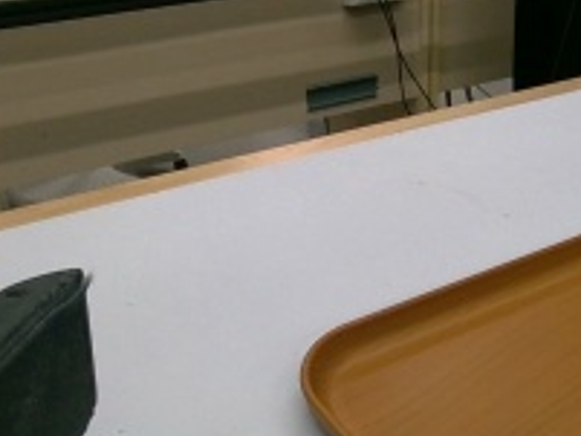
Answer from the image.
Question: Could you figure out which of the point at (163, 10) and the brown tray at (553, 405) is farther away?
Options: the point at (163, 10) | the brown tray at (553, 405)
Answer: the point at (163, 10)

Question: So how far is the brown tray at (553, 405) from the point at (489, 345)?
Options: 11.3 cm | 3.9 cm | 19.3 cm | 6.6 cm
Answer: 3.9 cm

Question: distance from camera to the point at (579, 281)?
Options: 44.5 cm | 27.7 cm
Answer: 27.7 cm

